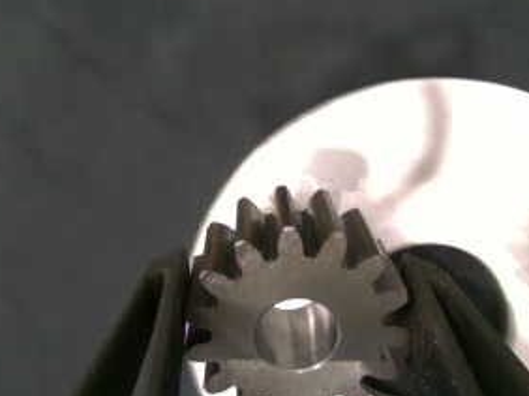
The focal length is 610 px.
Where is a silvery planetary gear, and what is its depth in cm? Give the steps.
Location: (299, 289)
Opposite edges: (190, 303), (394, 310)
Apparent size = √((394 - 190)² + (310 - 303)²) = 204 px
Real size ≈ 3.7 cm
Distance = focal length · real size / apparent size = 610 · 3.7 / 204 = 11.1 cm
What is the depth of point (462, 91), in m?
0.152
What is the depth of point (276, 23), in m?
0.166
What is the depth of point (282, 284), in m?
0.107
